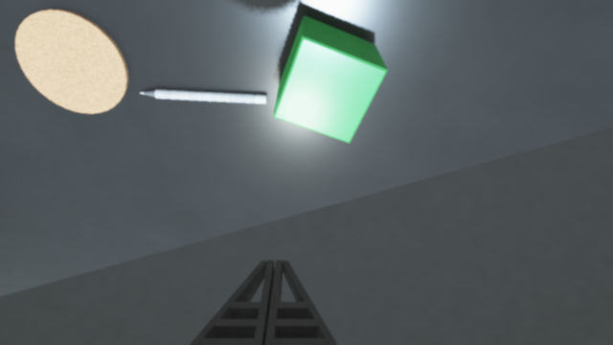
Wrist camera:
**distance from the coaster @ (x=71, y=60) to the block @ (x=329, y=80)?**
0.220m

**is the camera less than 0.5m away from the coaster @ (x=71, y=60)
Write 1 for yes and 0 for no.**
1

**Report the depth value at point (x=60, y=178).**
0.378m

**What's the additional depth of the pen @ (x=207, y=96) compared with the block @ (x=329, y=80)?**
0.066m

